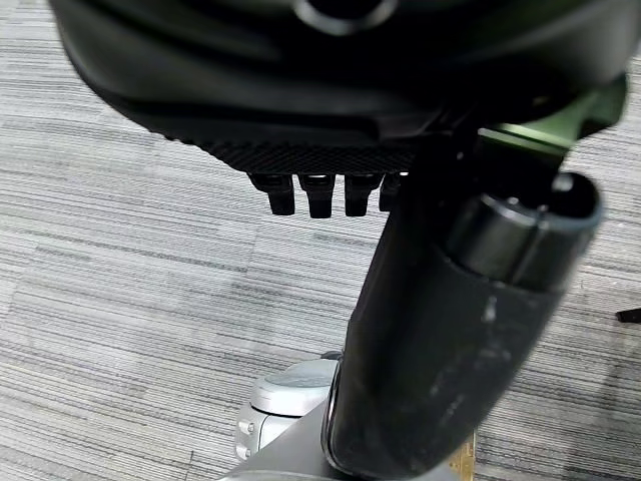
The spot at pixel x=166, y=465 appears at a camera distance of 54.0 centimetres.
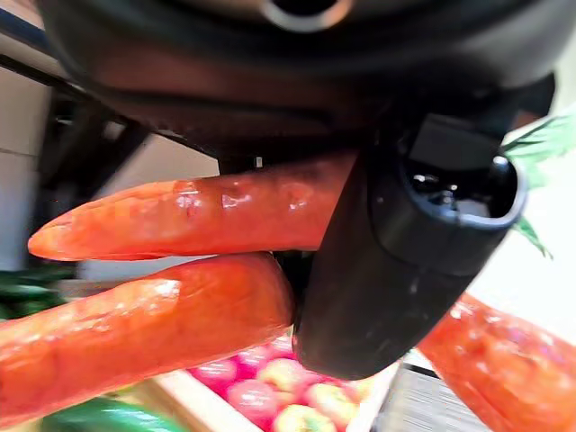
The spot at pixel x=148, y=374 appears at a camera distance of 7.1 centimetres.
